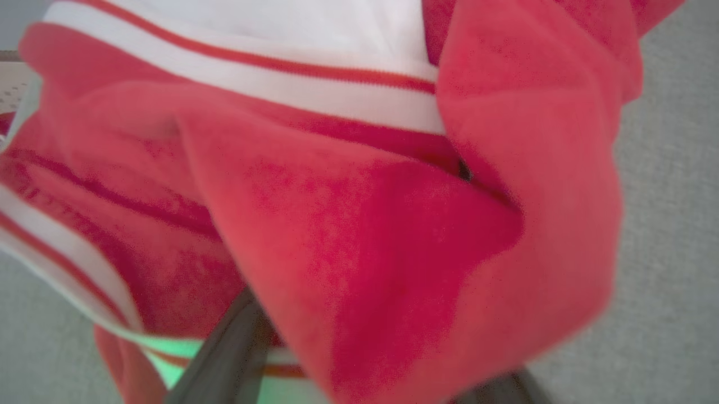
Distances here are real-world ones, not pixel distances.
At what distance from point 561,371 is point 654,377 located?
42 mm

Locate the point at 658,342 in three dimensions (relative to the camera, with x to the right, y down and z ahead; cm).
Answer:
(12.0, 5.2, 10.2)

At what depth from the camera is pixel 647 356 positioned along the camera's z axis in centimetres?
10.1

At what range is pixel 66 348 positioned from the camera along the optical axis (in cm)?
10.3

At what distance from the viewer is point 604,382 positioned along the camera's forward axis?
3.93 inches

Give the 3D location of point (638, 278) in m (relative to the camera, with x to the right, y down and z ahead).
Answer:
(0.112, 0.026, 0.104)

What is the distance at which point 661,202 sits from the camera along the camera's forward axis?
108 mm

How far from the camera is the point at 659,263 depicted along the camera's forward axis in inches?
4.14

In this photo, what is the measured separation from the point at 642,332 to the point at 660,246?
36 mm

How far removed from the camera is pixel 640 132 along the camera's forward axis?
0.367 feet

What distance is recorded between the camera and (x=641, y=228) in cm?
10.7

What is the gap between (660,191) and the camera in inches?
4.29

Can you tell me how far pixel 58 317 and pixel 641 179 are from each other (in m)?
0.247

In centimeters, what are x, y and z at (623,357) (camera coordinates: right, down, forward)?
(10.3, 5.6, 10.1)

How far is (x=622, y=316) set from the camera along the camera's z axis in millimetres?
102
